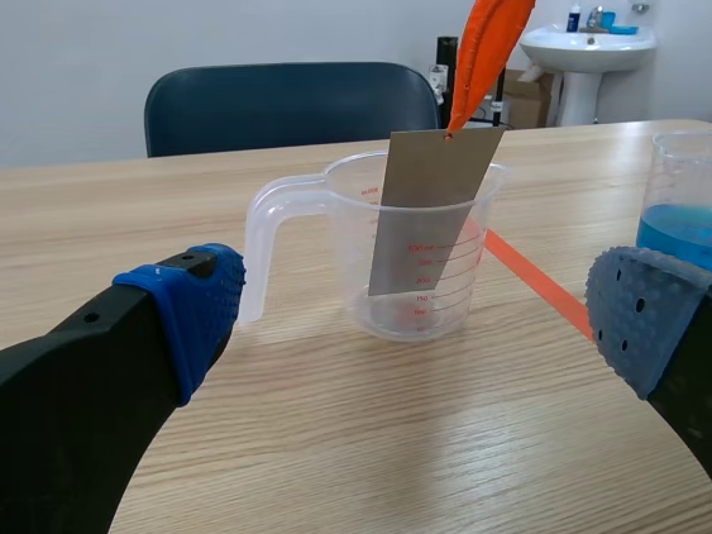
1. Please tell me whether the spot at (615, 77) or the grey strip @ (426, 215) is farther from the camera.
the spot at (615, 77)
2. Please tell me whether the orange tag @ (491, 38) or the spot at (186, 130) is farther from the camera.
the spot at (186, 130)
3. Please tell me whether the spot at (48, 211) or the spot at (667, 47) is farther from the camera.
the spot at (667, 47)
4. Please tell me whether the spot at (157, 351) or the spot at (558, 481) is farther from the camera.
the spot at (558, 481)
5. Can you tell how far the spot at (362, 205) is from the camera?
22.4 centimetres
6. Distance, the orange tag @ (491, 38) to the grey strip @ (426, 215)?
8.6 centimetres
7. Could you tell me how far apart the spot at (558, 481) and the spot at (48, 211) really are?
44.9 centimetres
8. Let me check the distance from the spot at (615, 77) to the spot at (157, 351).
272.1 centimetres
